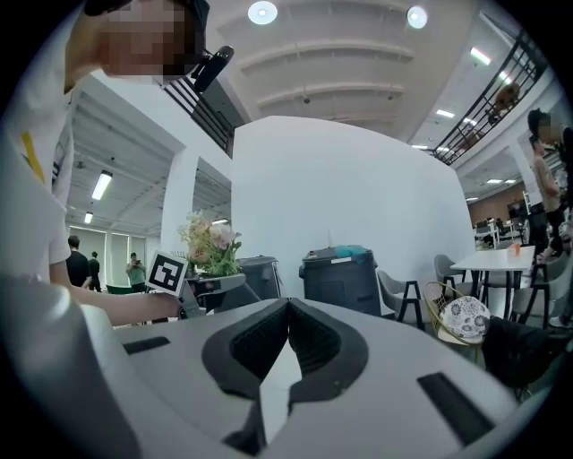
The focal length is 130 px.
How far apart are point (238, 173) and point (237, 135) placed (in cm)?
92.4

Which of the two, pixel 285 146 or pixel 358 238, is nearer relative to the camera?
pixel 358 238

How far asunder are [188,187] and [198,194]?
1699mm

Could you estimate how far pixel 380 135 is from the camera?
1672mm

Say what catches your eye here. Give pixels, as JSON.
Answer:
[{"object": "bouquet", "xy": [210, 243]}]

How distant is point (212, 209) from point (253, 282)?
3.183 meters

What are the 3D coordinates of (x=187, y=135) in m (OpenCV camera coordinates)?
(-1.163, -1.099, 1.157)

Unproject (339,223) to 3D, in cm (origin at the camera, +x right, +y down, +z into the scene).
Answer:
(64.7, -9.1, 164.1)

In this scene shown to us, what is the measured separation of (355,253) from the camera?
81.2 centimetres

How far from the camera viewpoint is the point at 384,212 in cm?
154.9

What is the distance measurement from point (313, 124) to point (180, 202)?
226.9 centimetres

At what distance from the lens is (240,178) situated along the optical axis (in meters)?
2.026

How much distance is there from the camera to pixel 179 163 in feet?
3.768

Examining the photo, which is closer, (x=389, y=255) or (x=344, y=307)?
(x=344, y=307)

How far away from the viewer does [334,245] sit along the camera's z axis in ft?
3.766

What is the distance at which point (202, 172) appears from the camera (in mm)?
1677

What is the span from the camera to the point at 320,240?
1.653 metres

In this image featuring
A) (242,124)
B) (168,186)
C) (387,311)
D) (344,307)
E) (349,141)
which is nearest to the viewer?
(344,307)
